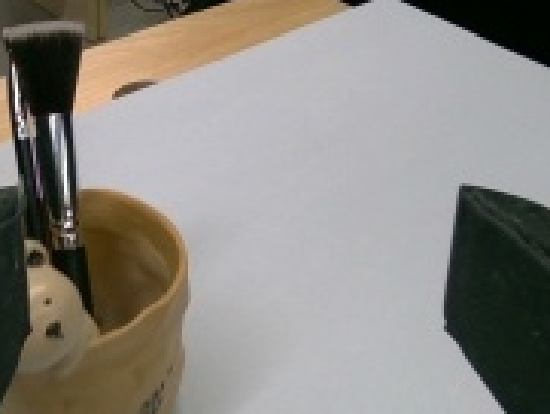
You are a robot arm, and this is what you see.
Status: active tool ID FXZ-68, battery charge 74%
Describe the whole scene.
A tan pot with a small bear face on its side stands on a plain white surface and holds dark-bristled brushes. Two dark gripper fingers show at the left and right edges. Behind the white surface is some light wood, with a dark area at the top right.
Is the bear at (x=50, y=318) less than 400 millimeters out from the lens? Yes or no?
yes
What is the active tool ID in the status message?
The active tool ID is FXZ-68.
Looking at this photo, is pixel (x=338, y=245) farther from the camera than pixel (x=129, y=412)? Yes or no?
yes
what depth is the pot at (x=113, y=345) at
(in millimeters) Reply in plain English.
Relative to the camera, the pot at (x=113, y=345) sits at a depth of 186 millimeters.
how far is it the pot at (x=113, y=345) to pixel (x=411, y=120)
(in millimeters) Reply in plain English.
As the crow flies, the pot at (x=113, y=345) to pixel (x=411, y=120) is 302 millimeters.
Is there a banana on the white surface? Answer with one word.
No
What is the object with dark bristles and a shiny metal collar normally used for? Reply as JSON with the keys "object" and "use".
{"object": "brush", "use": "applying makeup or powder"}
